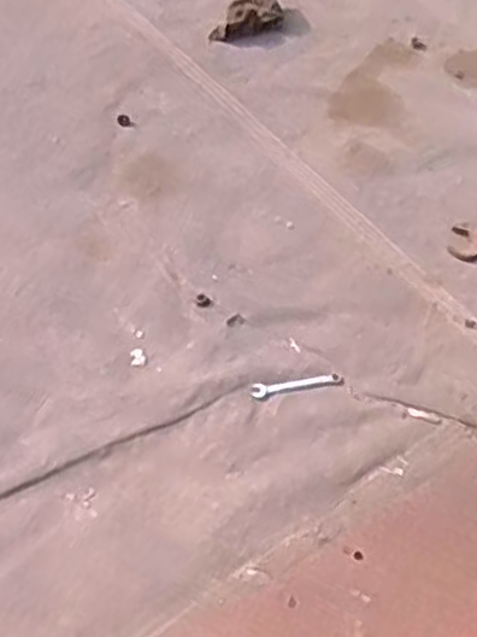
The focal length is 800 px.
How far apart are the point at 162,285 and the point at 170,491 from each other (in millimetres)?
296

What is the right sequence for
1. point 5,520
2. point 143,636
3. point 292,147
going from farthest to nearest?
point 292,147, point 5,520, point 143,636

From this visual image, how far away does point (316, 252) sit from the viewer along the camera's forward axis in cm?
107.4

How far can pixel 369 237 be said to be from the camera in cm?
108.4

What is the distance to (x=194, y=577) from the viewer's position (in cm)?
82.9

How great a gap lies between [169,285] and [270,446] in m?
0.278

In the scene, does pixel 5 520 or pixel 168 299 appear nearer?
pixel 5 520

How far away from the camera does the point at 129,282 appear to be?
1076mm

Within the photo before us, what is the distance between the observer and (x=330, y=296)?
1.034m

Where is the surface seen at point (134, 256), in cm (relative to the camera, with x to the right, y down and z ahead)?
(-14.1, -8.4, 109.9)

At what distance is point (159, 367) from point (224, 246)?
20.3cm

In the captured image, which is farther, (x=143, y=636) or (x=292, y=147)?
(x=292, y=147)

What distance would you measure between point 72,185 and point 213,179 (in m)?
0.204

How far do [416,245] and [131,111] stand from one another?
1.632 feet

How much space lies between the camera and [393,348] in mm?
977

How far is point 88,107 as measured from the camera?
1266mm

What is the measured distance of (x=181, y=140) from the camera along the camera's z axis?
47.76 inches

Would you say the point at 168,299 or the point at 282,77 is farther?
the point at 282,77

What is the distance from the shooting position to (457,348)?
968mm

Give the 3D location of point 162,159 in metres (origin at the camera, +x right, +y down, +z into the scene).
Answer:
(-0.112, -0.233, 1.196)

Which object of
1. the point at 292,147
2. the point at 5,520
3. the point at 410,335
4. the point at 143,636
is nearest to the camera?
the point at 143,636

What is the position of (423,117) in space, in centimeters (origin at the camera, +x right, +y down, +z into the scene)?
(28.3, -30.6, 121.2)

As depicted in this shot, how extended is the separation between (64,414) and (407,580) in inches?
17.31
